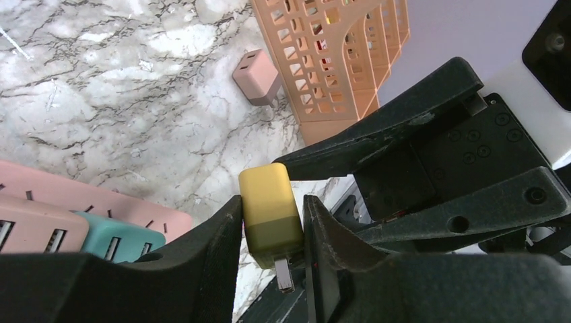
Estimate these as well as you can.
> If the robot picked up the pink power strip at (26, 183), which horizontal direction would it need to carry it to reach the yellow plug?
right
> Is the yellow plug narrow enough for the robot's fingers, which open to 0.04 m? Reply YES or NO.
YES
